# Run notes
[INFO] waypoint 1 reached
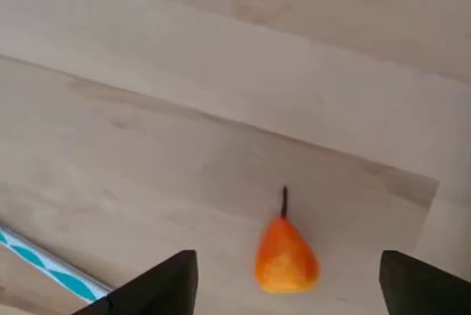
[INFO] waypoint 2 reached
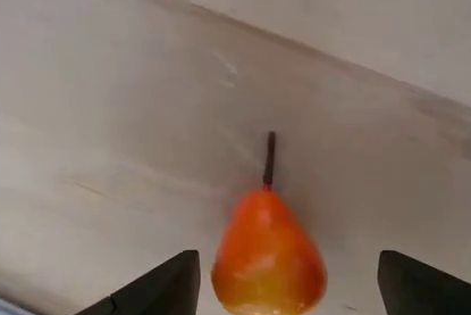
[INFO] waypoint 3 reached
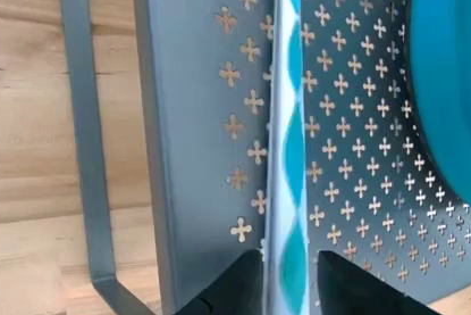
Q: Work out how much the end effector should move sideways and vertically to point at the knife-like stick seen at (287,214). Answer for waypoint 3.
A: Left by 0.1cm, then up by 1.4cm.
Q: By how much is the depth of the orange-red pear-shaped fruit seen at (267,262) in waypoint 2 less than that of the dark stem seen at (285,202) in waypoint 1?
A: 9.4cm.
